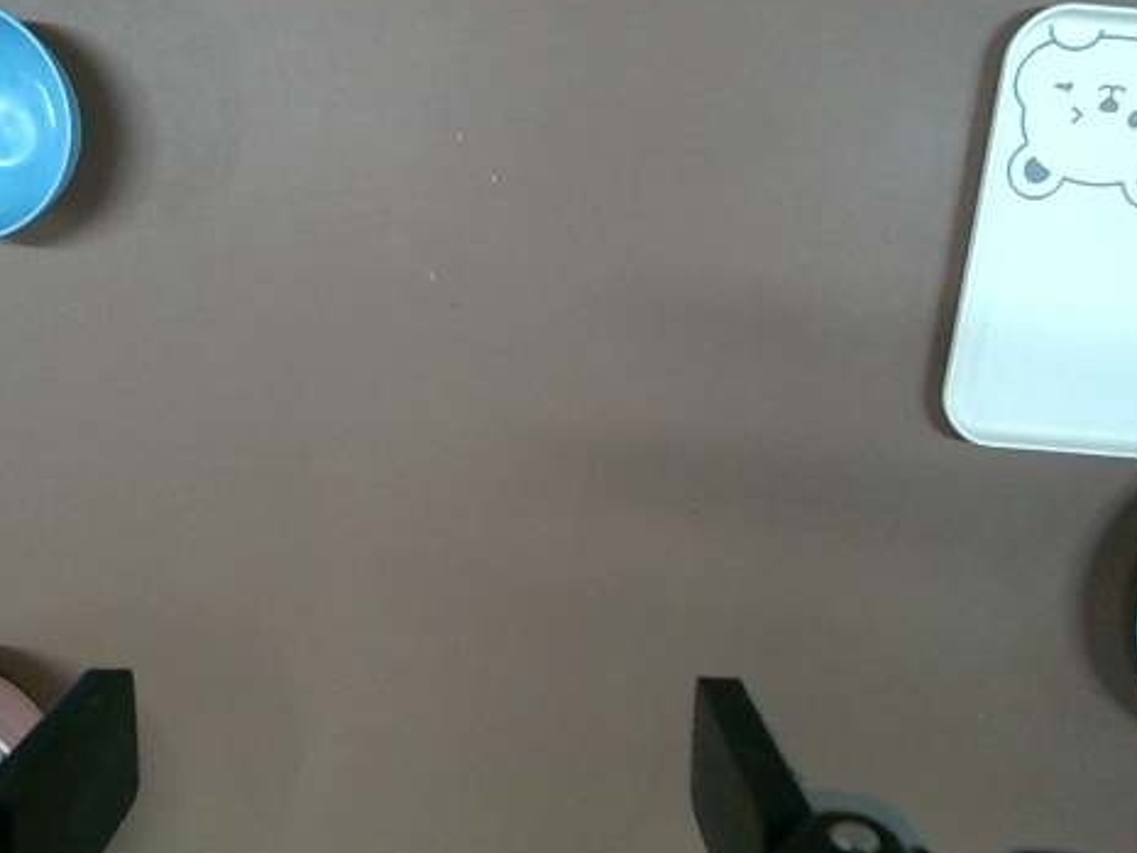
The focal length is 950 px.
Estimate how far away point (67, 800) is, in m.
0.12
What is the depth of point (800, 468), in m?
0.61
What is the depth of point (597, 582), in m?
0.63
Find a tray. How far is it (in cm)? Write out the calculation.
Location: (1101, 336)
Endpoints: (1095, 454), (1131, 10)
Size in the image = sqrt((1131 - 1095)**2 + (454 - 10)**2) = 445 px
Real size ~ 27.1 cm
Depth = focal length * real size / size in the image = 950 * 27.1 / 445 = 57.9 cm
